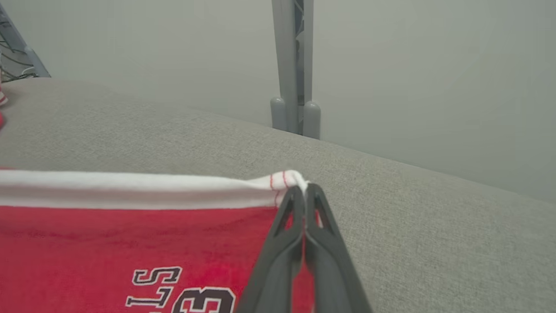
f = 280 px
From the viewpoint of this photo, the point at (409,301) is 174 millimeters away.
The point at (523,51) lies at roughly 344 millimeters from the camera.
The point at (507,219) appears at a camera distance of 223 millimeters.
From where the picture was taken, the point at (380,197) is about 252 millimeters away.
The distance between the lens and the point at (349,192) is 258 millimeters.
In this image, the depth of the point at (407,177) is roughly 273 millimeters.
Measured from the camera, the point at (473,276) is 184 millimeters away.
The actual distance between the point at (380,197) and the point at (473,276) is close to 96 millimeters.
